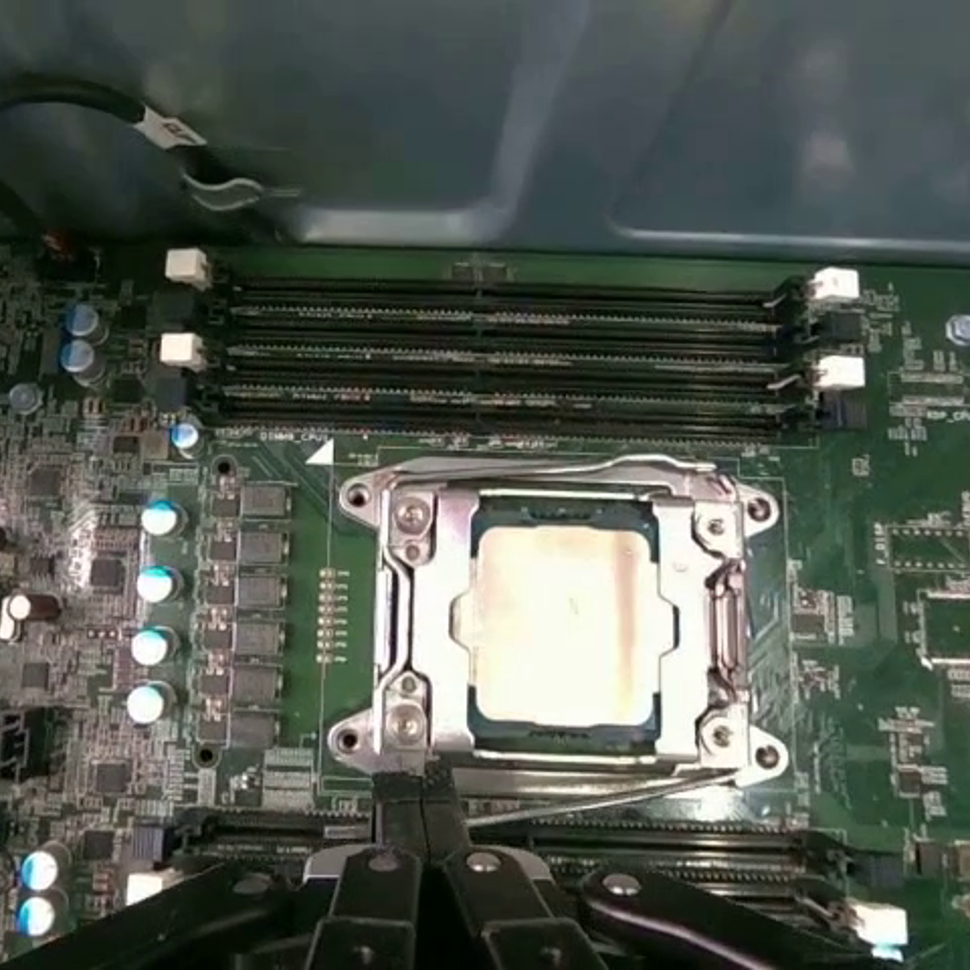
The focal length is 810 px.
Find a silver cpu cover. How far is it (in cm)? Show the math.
Location: (540, 627)
Opposite edges: (376, 629), (746, 622)
Size in pixels = √((746 - 376)² + (629 - 622)²) = 370 px
Actual size ≈ 8.3 cm
Depth = focal length × actual size / size in pixels = 810 × 8.3 / 370 = 18.2 cm
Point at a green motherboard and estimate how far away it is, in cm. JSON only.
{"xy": [882, 587], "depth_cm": 18.5}
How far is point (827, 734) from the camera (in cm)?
18.0
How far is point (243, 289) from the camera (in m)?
0.192
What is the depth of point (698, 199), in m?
0.175
